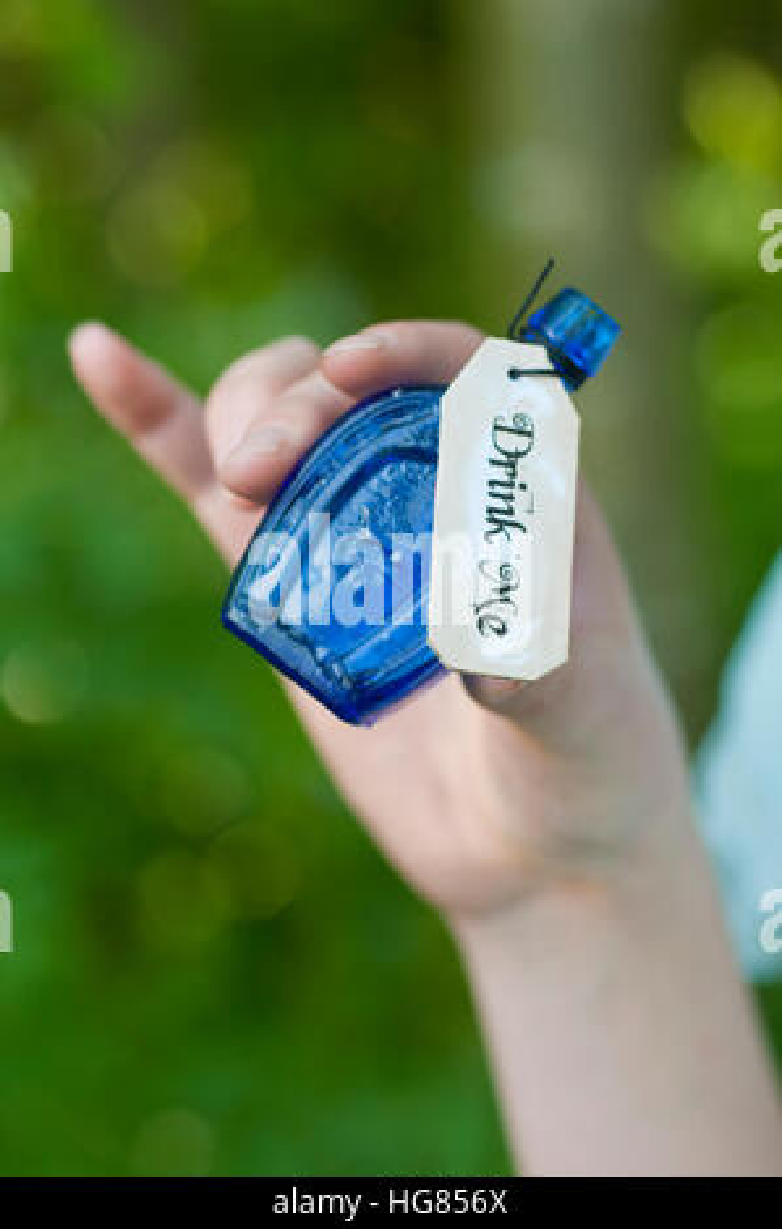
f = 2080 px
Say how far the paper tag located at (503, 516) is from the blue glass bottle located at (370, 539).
1.1 inches
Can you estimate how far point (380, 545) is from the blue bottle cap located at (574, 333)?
2.2 inches
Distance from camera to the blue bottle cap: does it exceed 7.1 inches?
yes
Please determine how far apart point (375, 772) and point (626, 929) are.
2.8 inches
